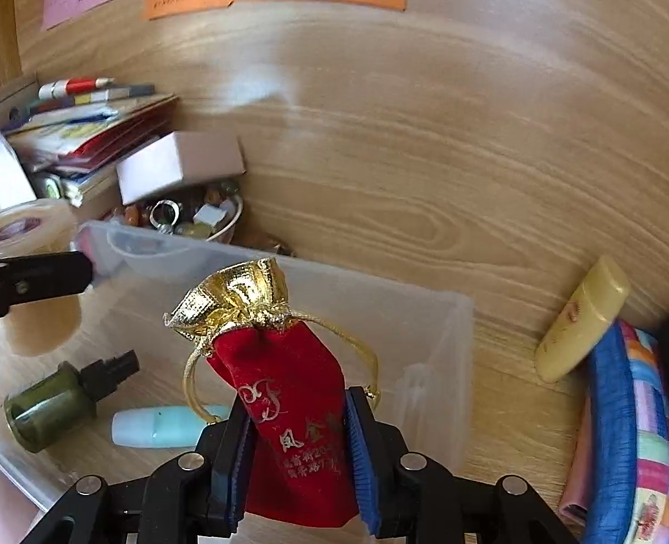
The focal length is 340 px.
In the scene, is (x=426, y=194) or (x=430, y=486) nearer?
(x=430, y=486)

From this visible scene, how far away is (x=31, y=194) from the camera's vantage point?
7.02 inches

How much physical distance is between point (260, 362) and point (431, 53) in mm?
196

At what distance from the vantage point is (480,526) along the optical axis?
0.059 m

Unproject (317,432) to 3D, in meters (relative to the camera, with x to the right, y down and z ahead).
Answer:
(-0.004, 0.045, 0.090)

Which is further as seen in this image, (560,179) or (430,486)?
(560,179)

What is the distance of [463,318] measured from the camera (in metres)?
0.153

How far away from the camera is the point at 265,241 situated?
11.45 inches

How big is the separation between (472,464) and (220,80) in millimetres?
316

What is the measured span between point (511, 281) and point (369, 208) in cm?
12.3

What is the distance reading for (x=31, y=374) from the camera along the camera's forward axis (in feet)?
0.563

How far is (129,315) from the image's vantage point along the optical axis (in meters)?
0.227

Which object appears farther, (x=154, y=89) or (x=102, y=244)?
(x=154, y=89)

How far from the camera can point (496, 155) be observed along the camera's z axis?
0.639ft

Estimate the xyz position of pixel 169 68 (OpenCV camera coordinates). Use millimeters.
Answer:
(-130, -176, 224)

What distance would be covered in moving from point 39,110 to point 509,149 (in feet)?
1.307

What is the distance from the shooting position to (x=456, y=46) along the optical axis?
0.163m
